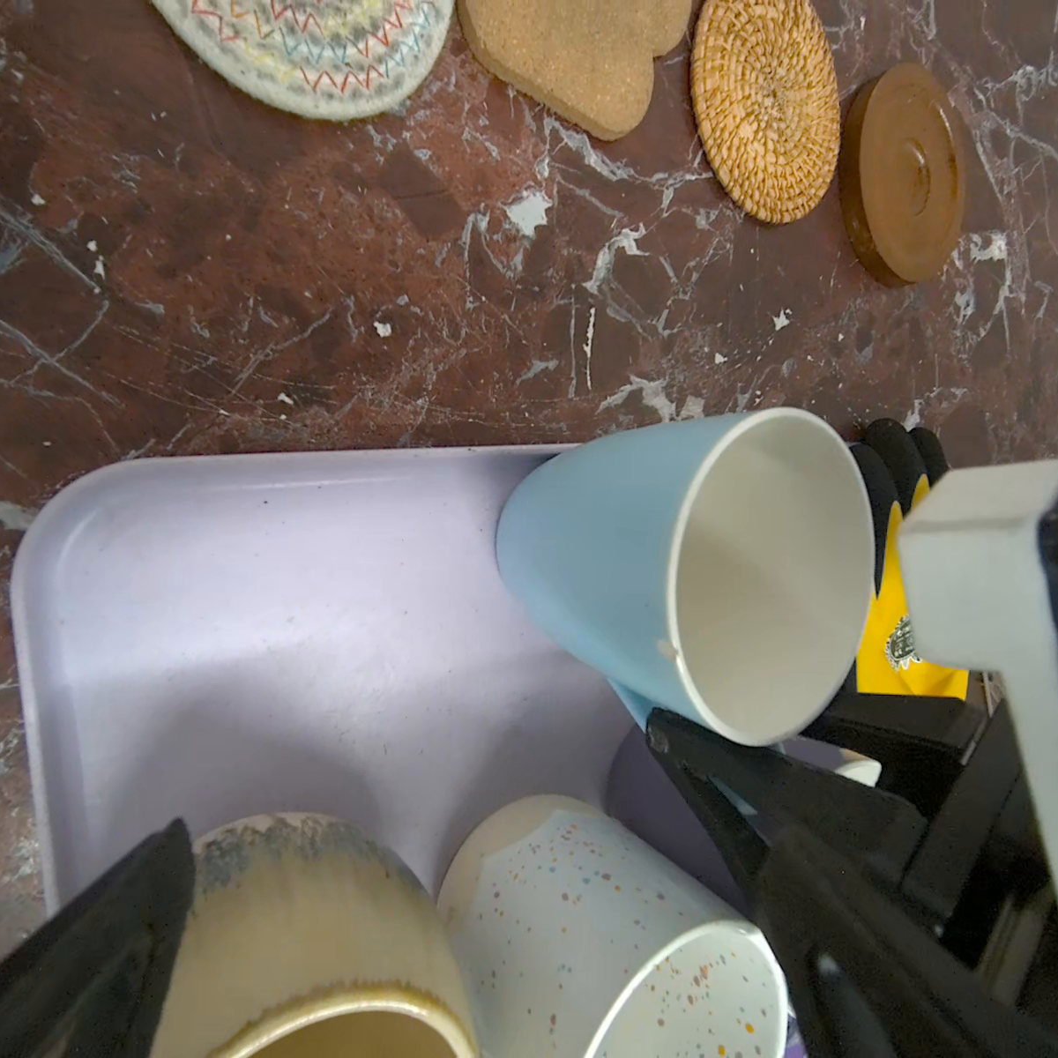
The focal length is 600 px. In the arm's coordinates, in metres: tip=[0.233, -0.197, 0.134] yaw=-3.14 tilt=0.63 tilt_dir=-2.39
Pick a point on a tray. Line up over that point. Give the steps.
Tray: pixel (227, 642)
Spot straight below the gripper: (296, 668)
Gap right in the image ≈ -0.021 m
Gap up in the image ≈ 0.010 m
Image right, in the arm's axes = (cos(yaw), sin(yaw)) = (cos(-3.14), sin(-3.14)) = (-1.000, -0.002)
Image up, in the arm's axes = (-sin(yaw), cos(yaw)) = (0.002, -1.000)
Move = gap right × image right + gap up × image up = -0.021 × (-1.000, -0.002) + 0.010 × (0.002, -1.000) = (0.021, -0.010) m
Goal = tip + move = (0.233, -0.197) + (0.021, -0.010) = (0.254, -0.207) m
Distance to move = √(0.021² + (-0.010)²) = 0.023 m
Already lined up (within 0.02 m)? 0.023 ≥ 0.02, so no
